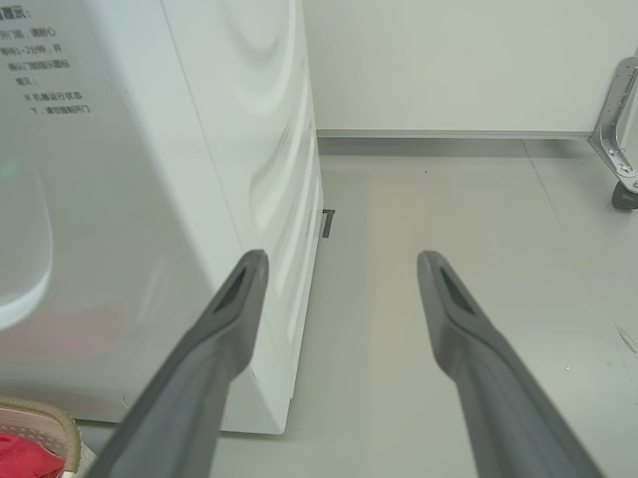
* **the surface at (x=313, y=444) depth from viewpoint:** 43.7 centimetres
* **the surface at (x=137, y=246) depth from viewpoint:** 21.6 centimetres
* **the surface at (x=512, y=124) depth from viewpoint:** 75.8 centimetres
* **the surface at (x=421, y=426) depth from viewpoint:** 44.1 centimetres
